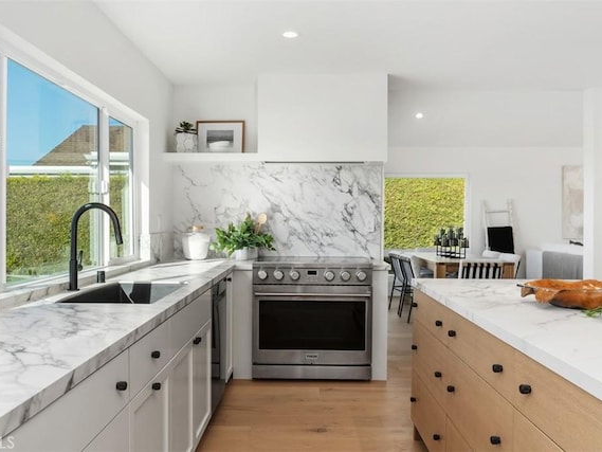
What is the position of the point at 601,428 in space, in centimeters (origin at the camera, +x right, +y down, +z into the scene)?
(63, 43, 100)

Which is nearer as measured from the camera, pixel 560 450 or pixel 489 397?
pixel 560 450

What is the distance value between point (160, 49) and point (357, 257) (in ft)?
7.14

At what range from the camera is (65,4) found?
217 cm

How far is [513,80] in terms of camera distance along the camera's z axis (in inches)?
154

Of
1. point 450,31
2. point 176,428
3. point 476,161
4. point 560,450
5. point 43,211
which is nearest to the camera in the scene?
point 560,450

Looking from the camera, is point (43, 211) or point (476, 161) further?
point (476, 161)

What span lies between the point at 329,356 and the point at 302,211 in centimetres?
124

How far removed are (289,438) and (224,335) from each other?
90cm

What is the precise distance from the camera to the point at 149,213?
351 centimetres

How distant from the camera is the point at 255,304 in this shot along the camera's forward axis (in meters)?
3.44

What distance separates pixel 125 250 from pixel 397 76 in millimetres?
2511

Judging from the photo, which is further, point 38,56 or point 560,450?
point 38,56

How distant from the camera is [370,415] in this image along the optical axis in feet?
9.57

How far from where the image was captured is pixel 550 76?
3.81m

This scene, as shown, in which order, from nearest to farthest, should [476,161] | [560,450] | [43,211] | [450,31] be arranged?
[560,450]
[43,211]
[450,31]
[476,161]

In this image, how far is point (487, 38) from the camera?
2981 millimetres

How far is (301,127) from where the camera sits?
12.1ft

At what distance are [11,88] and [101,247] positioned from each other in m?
1.16

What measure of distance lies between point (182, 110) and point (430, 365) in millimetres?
2949

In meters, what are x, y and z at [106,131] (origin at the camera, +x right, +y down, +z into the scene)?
(-1.24, -0.60, 2.94)

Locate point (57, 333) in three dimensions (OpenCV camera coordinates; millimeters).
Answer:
(-692, 307, 1313)

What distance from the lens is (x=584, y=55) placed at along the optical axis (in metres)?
3.36
